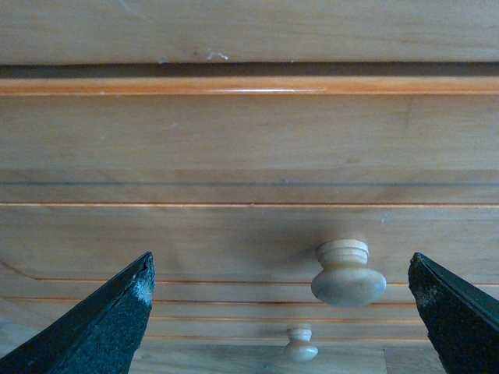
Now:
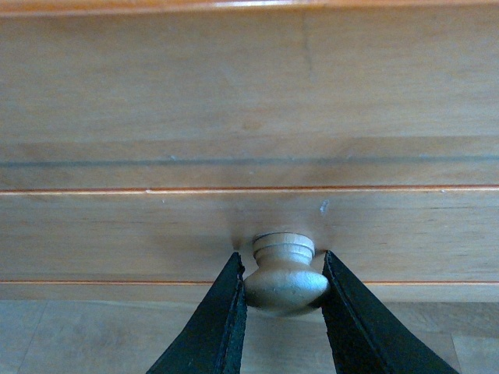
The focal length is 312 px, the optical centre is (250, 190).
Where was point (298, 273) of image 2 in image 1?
moved
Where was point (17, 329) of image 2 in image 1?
out of view
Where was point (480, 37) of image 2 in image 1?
out of view
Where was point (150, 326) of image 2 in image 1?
out of view
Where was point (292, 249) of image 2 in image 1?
moved
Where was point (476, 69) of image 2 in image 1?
out of view
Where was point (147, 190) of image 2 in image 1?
moved
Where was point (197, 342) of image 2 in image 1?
on the gripper
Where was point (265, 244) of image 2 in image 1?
moved
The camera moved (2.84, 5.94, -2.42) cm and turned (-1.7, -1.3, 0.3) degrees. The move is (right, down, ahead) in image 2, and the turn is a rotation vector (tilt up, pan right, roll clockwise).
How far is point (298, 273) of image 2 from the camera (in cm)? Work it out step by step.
In image 1: it moved, so can't triangulate
Depth ≈ 7.8 cm
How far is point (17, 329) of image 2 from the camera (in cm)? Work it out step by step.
In image 1: out of view, so can't triangulate
Depth ≈ 40.2 cm
